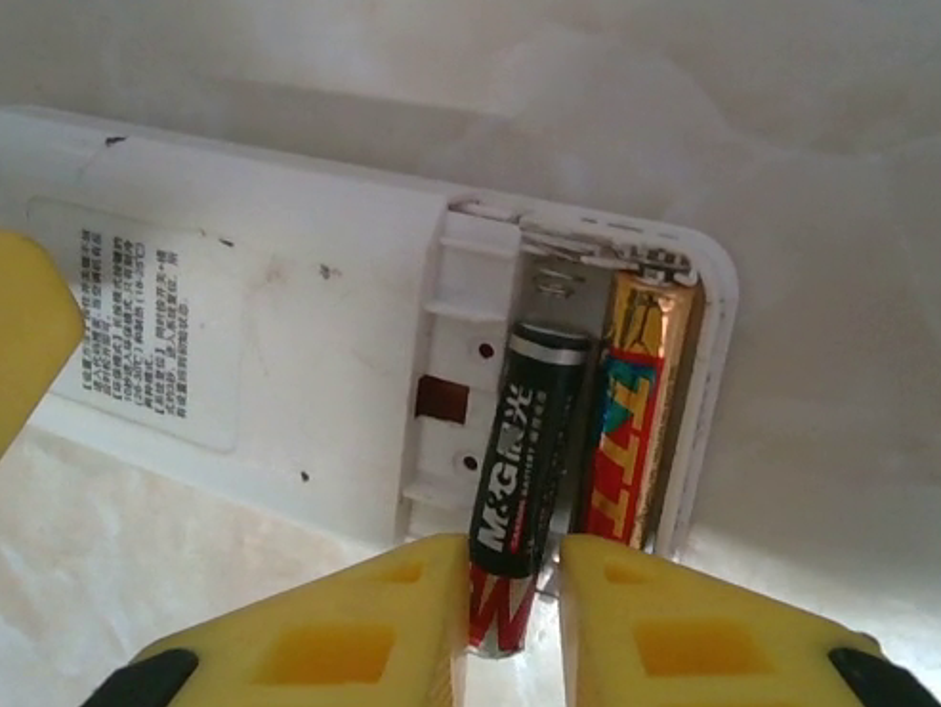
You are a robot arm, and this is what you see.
When pixel columns are numbered from the left, which object has the smaller column index, the black battery at (531, 442) or the remote control?
a. the black battery
b. the remote control
b
From the camera's angle, does the black battery at (531, 442) head right if it's pushed at the remote control?
a. yes
b. no
b
